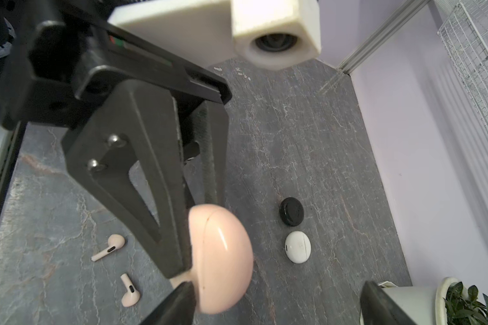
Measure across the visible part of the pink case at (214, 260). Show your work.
Actual size: about 2.9 cm
Edge pixels: (191, 254), (252, 271)
Size in pixels = sqrt((252 - 191)^2 + (271 - 254)^2) = 63 px
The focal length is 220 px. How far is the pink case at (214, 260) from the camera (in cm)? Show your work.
Depth = focal length * actual size / size in pixels = 220 * 2.9 / 63 = 10.1 cm
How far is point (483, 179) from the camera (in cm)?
48.1
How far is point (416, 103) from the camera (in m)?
0.602
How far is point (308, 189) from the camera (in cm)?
46.0
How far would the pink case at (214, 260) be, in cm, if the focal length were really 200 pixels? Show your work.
Depth = focal length * actual size / size in pixels = 200 * 2.9 / 63 = 9.2 cm
